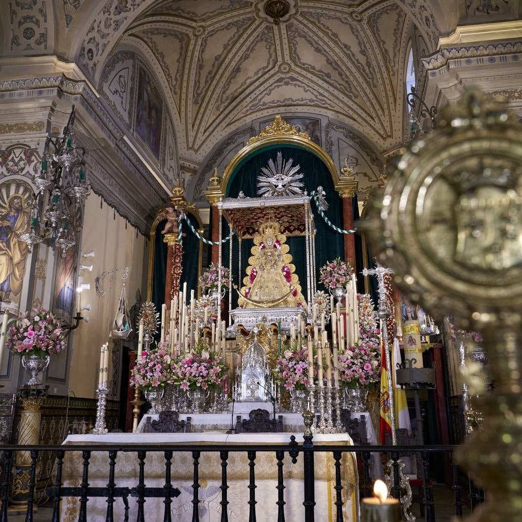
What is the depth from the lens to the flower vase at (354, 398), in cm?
610.5
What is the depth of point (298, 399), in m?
6.078
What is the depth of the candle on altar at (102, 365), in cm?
476.2
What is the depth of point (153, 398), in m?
5.895
